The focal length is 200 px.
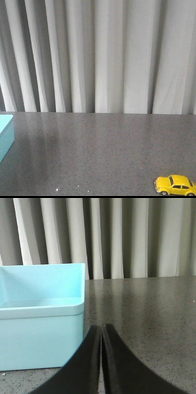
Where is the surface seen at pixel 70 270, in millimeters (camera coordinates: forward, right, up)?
(567, -77, 71)

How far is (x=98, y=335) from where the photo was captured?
10.3 centimetres

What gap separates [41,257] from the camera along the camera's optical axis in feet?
2.571

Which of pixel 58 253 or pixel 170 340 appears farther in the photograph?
pixel 58 253

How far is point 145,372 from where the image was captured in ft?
0.226

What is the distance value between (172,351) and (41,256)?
612 mm

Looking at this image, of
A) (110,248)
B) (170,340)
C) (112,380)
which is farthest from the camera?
(110,248)

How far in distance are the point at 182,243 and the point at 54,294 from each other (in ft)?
1.655

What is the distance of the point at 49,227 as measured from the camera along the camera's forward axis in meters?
0.716

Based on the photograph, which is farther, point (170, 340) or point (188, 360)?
point (170, 340)

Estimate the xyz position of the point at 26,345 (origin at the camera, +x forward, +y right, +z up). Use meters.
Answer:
(0.289, -0.099, -0.068)

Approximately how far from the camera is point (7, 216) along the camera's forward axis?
73.7 cm

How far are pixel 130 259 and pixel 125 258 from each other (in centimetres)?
2.3

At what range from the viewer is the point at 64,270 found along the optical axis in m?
0.566

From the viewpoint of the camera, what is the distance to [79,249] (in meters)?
0.743

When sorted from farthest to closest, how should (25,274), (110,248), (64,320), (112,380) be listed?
1. (110,248)
2. (25,274)
3. (64,320)
4. (112,380)

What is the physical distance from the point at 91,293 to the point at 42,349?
35.0cm

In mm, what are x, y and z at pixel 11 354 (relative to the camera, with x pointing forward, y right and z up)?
(294, -120, -82)

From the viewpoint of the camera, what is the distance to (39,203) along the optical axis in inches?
28.77

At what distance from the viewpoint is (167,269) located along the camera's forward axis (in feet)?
2.516

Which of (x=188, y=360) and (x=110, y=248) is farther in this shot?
(x=110, y=248)

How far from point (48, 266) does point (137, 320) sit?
28.3 cm

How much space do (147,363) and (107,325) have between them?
0.229 metres
